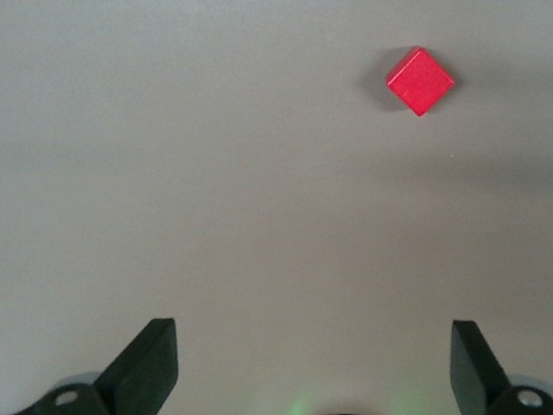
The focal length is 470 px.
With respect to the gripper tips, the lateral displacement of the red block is 84 mm to the right.
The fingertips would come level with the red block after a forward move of 310 mm.
